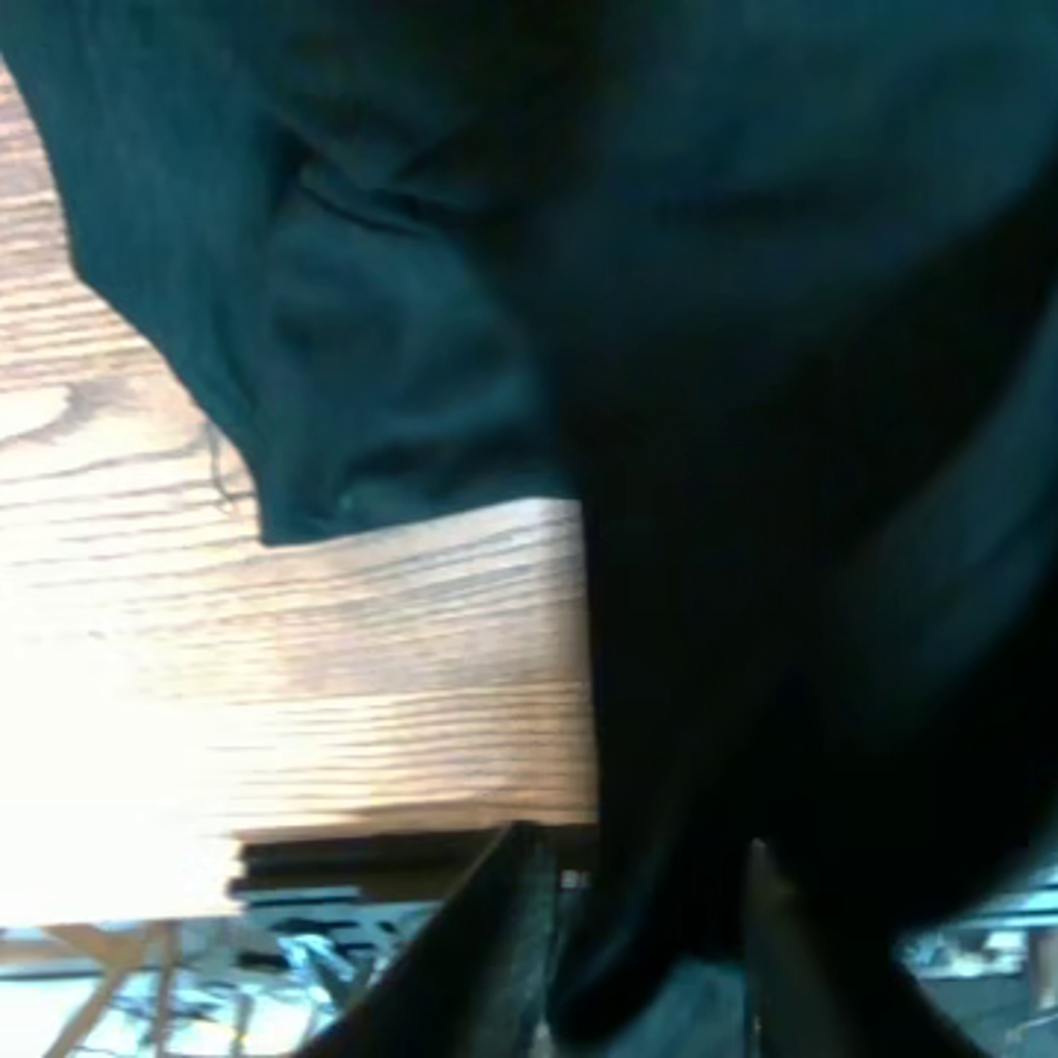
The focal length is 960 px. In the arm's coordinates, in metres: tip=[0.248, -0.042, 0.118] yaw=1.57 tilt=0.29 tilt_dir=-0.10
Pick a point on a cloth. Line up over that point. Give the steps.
Cloth: at (936, 292)
Where the gripper would land: (674, 282)
Offset right in the picture: about 0.050 m
Offset up in the picture: about -0.001 m
Picture right, in the arm's axes = (cos(yaw), sin(yaw)) = (cos(1.57), sin(1.57)) = (0.001, 1.000)
Picture up, in the arm's axes = (-sin(yaw), cos(yaw)) = (-1.000, 0.001)
Move = offset right * picture right + offset up * picture up = 0.050 * (0.001, 1.000) + (-0.001) * (-1.000, 0.001) = (0.001, 0.050) m
New position = tip + move = (0.248, -0.042) + (0.001, 0.050) = (0.249, 0.008) m
Distance to move = sqrt(0.001^2 + 0.050^2) = 0.050 m
Lined up already (within 0.02 m)? 0.050 >= 0.02, so no
